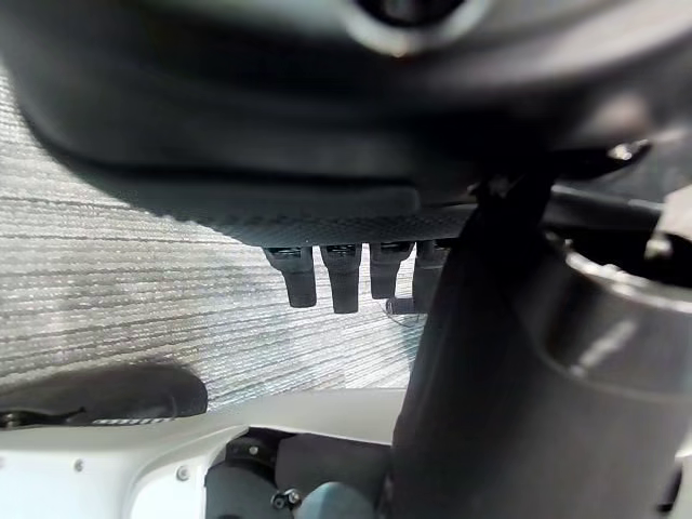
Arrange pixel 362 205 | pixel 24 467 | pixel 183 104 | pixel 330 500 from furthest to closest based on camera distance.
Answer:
pixel 24 467 → pixel 330 500 → pixel 362 205 → pixel 183 104

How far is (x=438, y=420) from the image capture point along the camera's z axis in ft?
0.23

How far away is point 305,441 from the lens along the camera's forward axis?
12.7 cm

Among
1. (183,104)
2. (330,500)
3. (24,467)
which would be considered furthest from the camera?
(24,467)

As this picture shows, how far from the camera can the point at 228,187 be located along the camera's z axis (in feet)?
0.20

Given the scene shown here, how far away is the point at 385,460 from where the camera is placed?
0.376 feet

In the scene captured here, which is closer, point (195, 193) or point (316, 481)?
point (195, 193)

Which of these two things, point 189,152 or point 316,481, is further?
point 316,481

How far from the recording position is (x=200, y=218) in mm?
73

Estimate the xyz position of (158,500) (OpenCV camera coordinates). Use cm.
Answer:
(-7.9, 8.7, 12.7)

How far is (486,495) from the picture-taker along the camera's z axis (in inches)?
2.59

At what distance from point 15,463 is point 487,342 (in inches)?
8.67

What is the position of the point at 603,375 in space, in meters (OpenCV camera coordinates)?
(0.036, 0.015, 0.050)

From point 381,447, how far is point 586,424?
0.264 ft

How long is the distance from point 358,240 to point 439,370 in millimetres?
40

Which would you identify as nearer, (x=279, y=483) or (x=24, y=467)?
(x=279, y=483)

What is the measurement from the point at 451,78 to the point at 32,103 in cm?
5.8

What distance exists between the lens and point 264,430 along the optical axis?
0.13 meters

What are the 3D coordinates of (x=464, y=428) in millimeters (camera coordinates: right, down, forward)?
(20, 31, 65)

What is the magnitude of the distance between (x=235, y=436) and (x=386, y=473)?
0.06 m

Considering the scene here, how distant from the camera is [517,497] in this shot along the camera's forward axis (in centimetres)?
6.2

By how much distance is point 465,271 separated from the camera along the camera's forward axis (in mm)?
64

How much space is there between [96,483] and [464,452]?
0.17 meters
